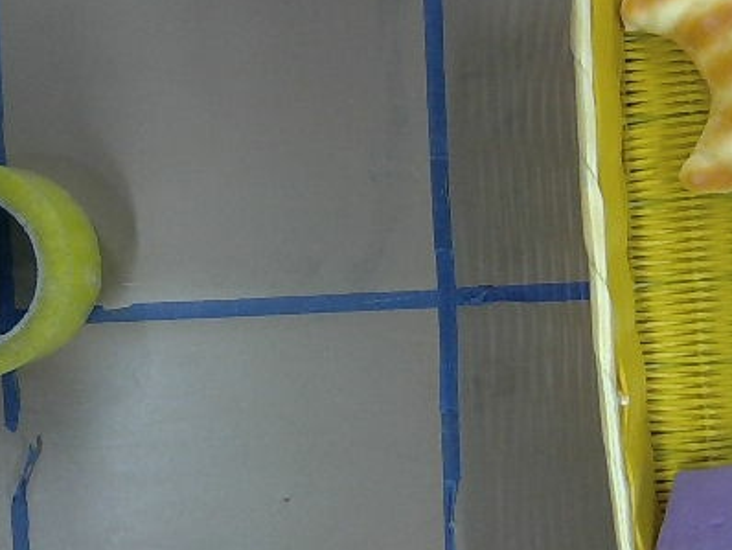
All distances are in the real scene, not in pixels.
**how far point <515, 271> from point <212, 337>**
about 171 millimetres

**Tell me how far into the scene point <146, 385> sits, measured from the camera.**
about 472 millimetres

**What's the distance from my viewpoint to point <442, 173>?**
about 467 millimetres

**Camera-to-point <515, 271> range?**
about 469 millimetres

**distance point <694, 376> and point <146, 385>**
about 299 millimetres

**Is point <212, 337> more than 300 millimetres from where the picture was taken?**
yes

**Please determine how far apart point <442, 173> and point <309, 151> are.**
about 73 millimetres

**At what distance from the camera does point <309, 151> appear?**
about 466 millimetres

